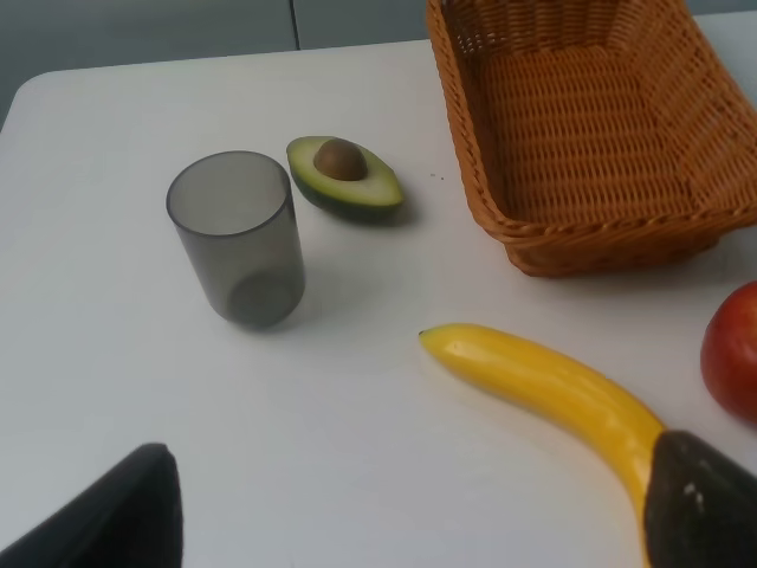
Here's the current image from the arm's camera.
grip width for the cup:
6.4 cm
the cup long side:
10.9 cm
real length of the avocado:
8.8 cm
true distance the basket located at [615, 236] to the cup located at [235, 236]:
21.3 cm
